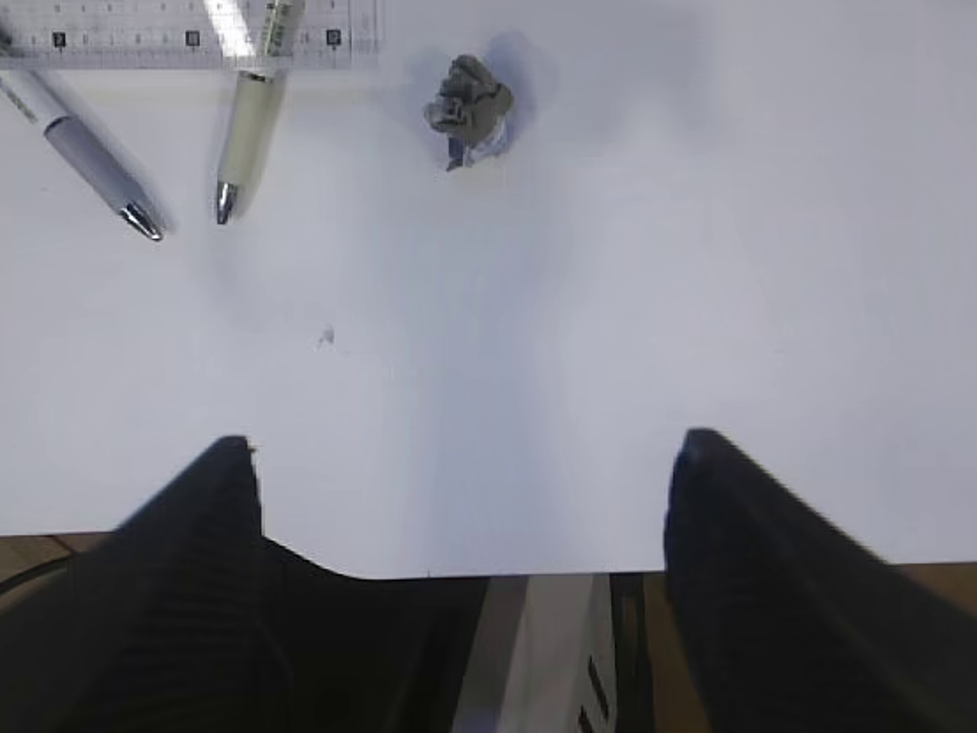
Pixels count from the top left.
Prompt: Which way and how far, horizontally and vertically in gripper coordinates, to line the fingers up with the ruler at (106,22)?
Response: 0.120 m left, 0.027 m up

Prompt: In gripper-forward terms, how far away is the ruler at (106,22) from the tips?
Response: 0.222 m

